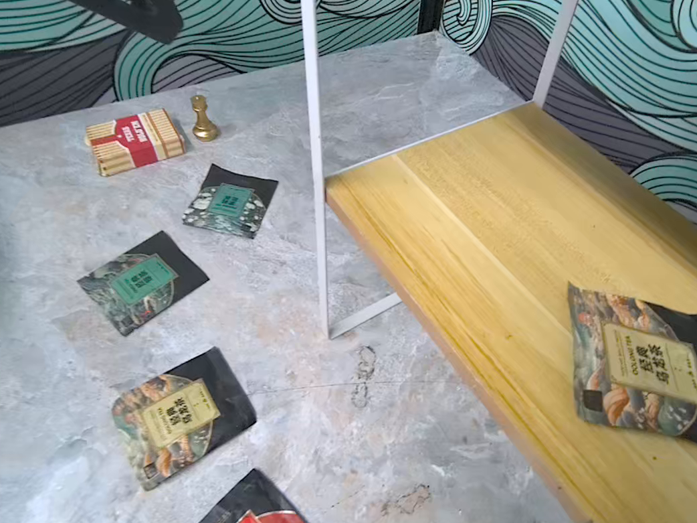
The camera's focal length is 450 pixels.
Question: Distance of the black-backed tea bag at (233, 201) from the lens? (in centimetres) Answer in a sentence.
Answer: Along the camera's viewing axis, the black-backed tea bag at (233, 201) is 49.1 centimetres out.

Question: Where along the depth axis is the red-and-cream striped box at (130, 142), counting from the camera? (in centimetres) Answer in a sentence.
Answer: The camera is separated from the red-and-cream striped box at (130, 142) by 51.4 centimetres.

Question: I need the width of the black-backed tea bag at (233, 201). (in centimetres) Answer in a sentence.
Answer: The black-backed tea bag at (233, 201) has a width of 7.7 centimetres.

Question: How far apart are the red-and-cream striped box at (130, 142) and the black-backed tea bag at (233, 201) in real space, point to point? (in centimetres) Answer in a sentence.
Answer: The distance from the red-and-cream striped box at (130, 142) to the black-backed tea bag at (233, 201) is 14.4 centimetres.

